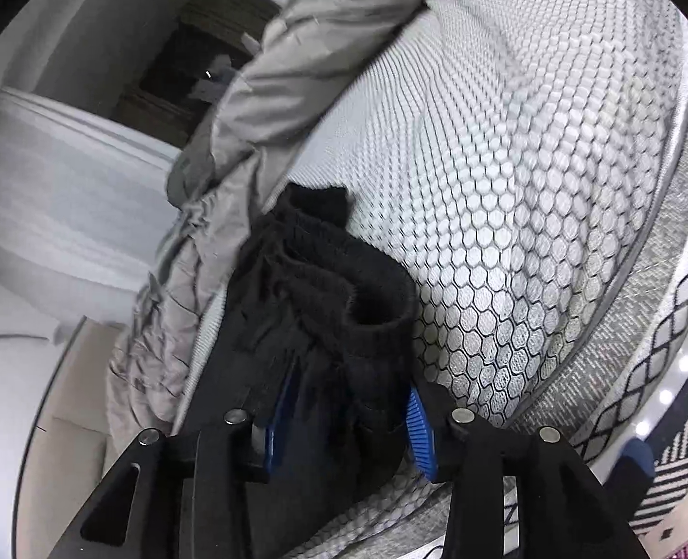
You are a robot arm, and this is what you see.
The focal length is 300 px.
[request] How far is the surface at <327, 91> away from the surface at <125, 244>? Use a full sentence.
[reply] The surface at <327, 91> and the surface at <125, 244> sit about 2339 mm from each other.
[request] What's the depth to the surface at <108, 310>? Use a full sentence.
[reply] From where the picture was taken, the surface at <108, 310> is about 2148 mm away.
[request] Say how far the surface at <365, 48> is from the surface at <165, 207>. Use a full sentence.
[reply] Measured in 3D, the distance from the surface at <365, 48> to the surface at <165, 207> is 2214 mm.
